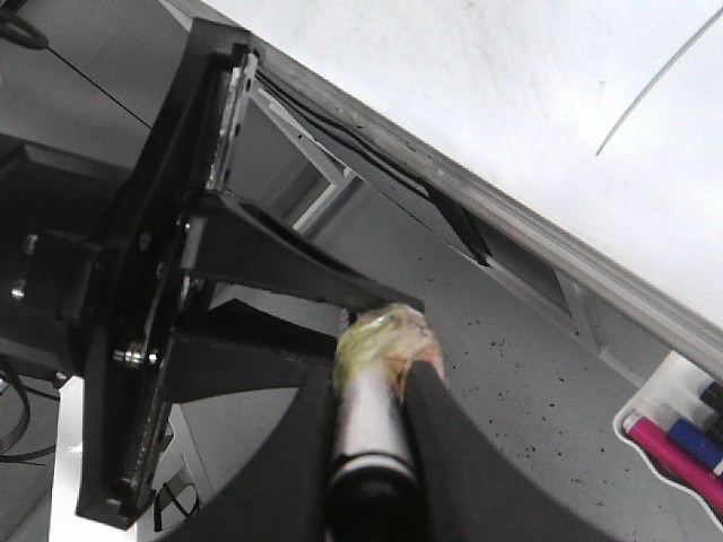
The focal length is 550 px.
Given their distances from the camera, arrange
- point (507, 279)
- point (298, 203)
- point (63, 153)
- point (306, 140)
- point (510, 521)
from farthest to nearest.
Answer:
1. point (298, 203)
2. point (306, 140)
3. point (507, 279)
4. point (63, 153)
5. point (510, 521)

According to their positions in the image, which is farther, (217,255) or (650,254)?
(650,254)

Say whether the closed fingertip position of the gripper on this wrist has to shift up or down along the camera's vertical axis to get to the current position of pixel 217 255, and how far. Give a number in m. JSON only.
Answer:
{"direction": "up", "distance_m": 0.033}

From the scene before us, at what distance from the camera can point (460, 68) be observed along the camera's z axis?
0.279 meters

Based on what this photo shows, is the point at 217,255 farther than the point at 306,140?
No

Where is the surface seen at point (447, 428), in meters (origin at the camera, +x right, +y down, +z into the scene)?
(0.013, 0.027, 0.088)

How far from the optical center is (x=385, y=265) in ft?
4.428

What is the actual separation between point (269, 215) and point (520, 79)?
0.457 feet

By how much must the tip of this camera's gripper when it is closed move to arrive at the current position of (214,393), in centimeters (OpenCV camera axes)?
(-5.3, 1.4, 7.3)

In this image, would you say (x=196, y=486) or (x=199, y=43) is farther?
(x=199, y=43)

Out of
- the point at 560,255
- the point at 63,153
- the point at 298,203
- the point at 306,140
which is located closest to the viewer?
the point at 63,153

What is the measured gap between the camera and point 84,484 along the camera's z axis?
0.594ft

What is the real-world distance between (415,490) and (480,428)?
0.014 meters

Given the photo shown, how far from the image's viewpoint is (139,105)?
1045 mm

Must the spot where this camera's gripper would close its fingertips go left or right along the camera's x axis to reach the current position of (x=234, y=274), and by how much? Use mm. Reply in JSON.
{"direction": "left", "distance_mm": 41}

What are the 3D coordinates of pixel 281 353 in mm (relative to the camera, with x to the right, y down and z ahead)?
(-29, 33, 193)

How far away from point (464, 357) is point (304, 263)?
41.46 inches

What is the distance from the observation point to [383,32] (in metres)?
0.315

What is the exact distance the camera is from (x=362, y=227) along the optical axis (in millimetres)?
1428

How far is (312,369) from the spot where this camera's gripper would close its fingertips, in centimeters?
7.8

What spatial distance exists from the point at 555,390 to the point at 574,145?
918mm

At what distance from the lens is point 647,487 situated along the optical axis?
0.939 meters

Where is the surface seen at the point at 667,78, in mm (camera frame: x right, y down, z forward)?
(110, -66, 205)

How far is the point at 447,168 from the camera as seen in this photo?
0.308 metres

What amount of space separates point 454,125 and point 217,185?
0.505 ft

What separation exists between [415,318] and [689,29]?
0.494 ft

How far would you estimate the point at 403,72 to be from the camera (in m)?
0.313
